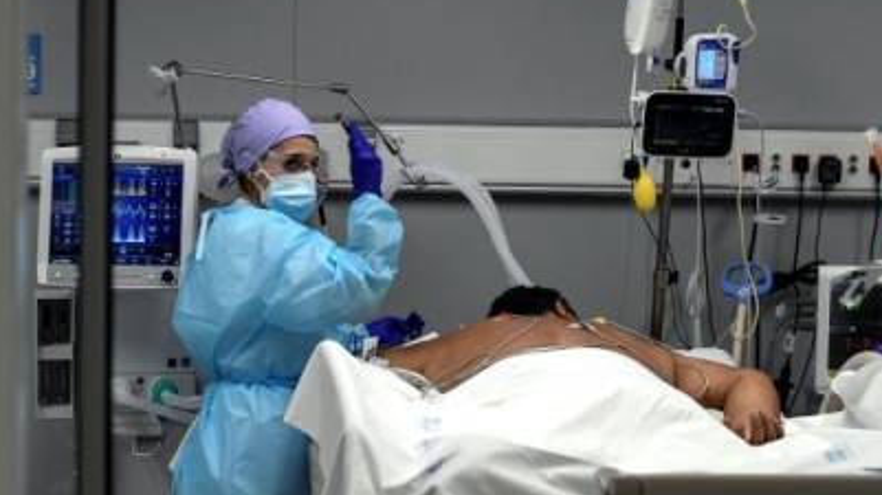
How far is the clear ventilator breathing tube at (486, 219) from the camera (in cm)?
403.9
